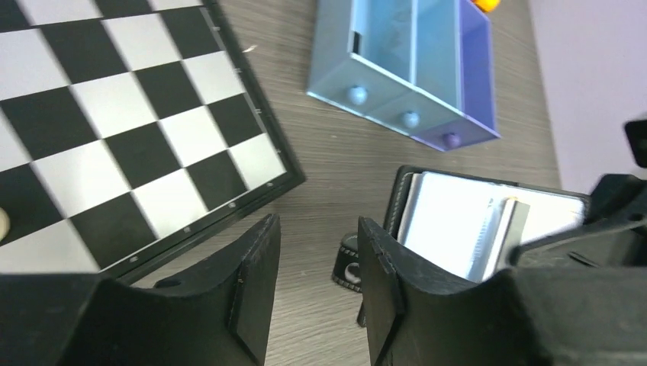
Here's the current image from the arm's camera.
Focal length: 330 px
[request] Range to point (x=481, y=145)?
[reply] Around 50.5 cm.
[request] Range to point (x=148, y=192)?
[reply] Around 20.9 cm.
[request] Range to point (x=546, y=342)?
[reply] Around 3.0 cm.
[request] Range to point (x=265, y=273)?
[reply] Around 10.7 cm.
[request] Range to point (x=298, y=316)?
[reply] Around 27.9 cm.
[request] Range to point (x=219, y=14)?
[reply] Around 25.9 cm.
